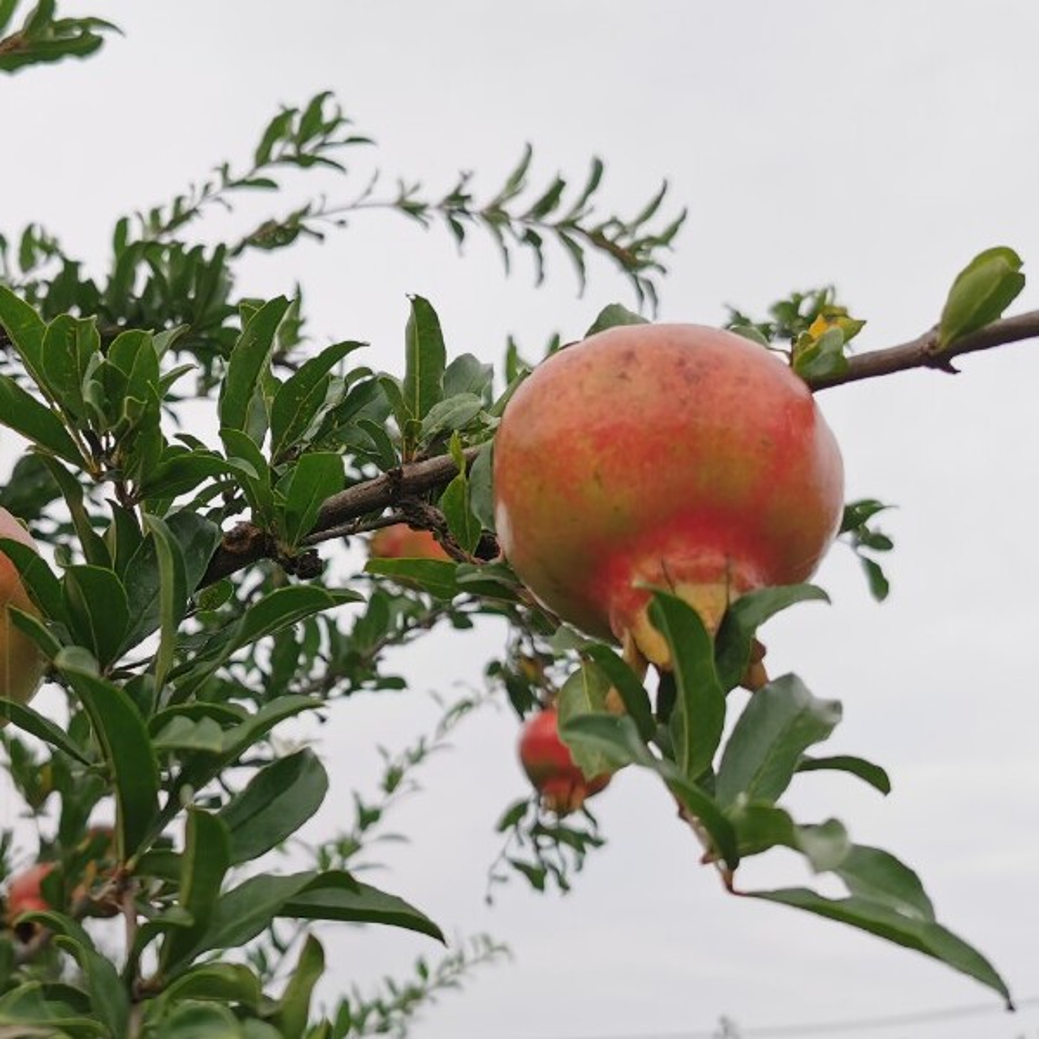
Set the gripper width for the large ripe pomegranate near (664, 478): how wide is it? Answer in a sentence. The breadth of the large ripe pomegranate near (664, 478) is about 8.5 cm.
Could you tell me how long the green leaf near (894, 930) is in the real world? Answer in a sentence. Lengthwise, the green leaf near (894, 930) comes in at around 6.0 cm.
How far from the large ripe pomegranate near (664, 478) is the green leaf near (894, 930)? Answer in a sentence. The vector from the green leaf near (894, 930) to the large ripe pomegranate near (664, 478) has a length of 12.0 cm.
